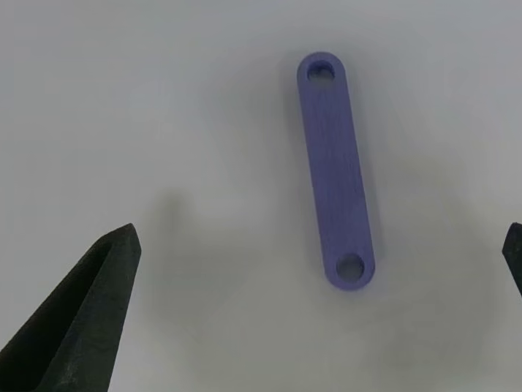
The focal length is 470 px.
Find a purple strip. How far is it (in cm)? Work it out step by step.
Position in the image: (335, 170)
Edges: (318, 51), (353, 290)
Size in the image = sqrt((353 - 318)^2 + (290 - 51)^2) = 242 px
Actual size ≈ 8.7 cm
Distance = focal length * actual size / size in the image = 470 * 8.7 / 242 = 16.9 cm
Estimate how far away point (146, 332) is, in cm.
17.6
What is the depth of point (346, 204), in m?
0.167
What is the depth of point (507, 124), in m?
0.177
